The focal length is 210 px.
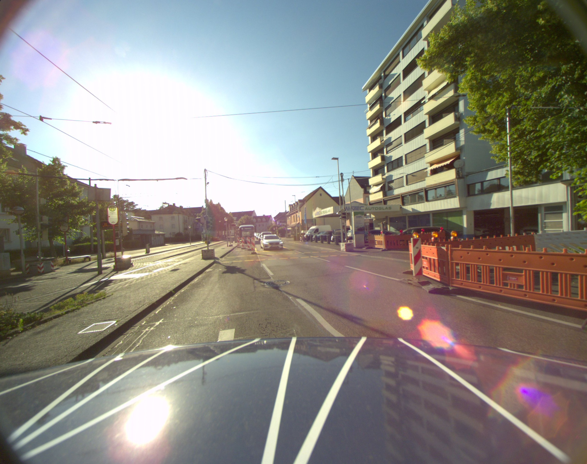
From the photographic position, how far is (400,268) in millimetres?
8919

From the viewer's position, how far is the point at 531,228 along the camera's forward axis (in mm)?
18053

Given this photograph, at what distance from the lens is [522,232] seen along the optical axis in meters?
18.6

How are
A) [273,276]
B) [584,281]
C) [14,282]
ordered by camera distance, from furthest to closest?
[14,282]
[273,276]
[584,281]

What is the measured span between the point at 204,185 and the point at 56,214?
31.4ft

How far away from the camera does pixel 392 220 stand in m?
29.4

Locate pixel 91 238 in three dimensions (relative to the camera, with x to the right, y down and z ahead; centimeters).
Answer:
(-2916, 56, 2961)

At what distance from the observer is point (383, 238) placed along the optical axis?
47.2 feet

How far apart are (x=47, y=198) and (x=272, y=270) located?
16652 mm

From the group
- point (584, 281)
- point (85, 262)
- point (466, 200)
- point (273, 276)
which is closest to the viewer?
point (584, 281)

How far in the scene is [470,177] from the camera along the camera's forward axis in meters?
18.8

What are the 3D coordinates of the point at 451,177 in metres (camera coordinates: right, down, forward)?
(15.04, -5.48, 19.75)

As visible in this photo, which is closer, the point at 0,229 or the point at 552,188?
the point at 552,188

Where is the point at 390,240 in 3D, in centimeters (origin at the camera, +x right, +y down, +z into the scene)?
(663, 46, 1425)

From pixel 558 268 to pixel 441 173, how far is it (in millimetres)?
21285

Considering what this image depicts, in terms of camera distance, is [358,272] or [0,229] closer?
[358,272]

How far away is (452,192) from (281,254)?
70.3ft

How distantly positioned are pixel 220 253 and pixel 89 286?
996 centimetres

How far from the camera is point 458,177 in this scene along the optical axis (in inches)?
759

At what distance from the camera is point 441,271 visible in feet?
17.1

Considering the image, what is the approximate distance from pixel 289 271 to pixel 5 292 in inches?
443

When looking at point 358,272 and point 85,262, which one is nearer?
point 358,272

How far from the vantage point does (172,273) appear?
30.8 ft
